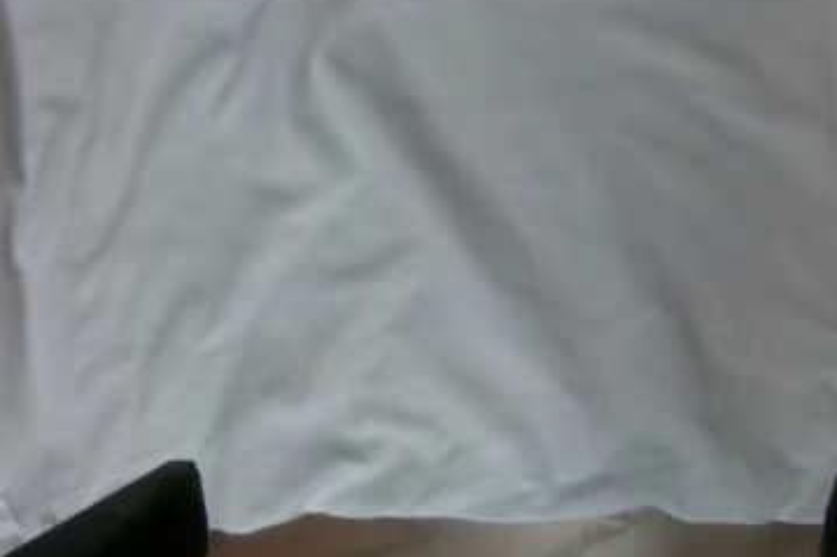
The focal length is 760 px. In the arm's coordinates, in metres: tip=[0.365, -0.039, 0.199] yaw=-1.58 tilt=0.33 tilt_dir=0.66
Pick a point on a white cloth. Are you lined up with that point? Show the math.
White cloth: pixel (343, 157)
Spot straight below the gripper: (630, 251)
Offset right in the picture ≈ -0.120 m
Offset up in the picture ≈ 0.036 m
Picture right, in the arm's axes = (cos(yaw), sin(yaw)) = (cos(-1.58), sin(-1.58)) = (-0.009, -1.000)
Picture up, in the arm's axes = (-sin(yaw), cos(yaw)) = (1.000, -0.009)
Move = offset right × picture right + offset up × picture up = -0.120 × (-0.009, -1.000) + 0.036 × (1.000, -0.009) = (0.037, 0.120) m
New position = tip + move = (0.365, -0.039) + (0.037, 0.120) = (0.402, 0.081) m
Distance to move = √(0.037² + 0.120²) = 0.126 m
Lined up (within 0.02 m)? 0.126 ≥ 0.02, so no
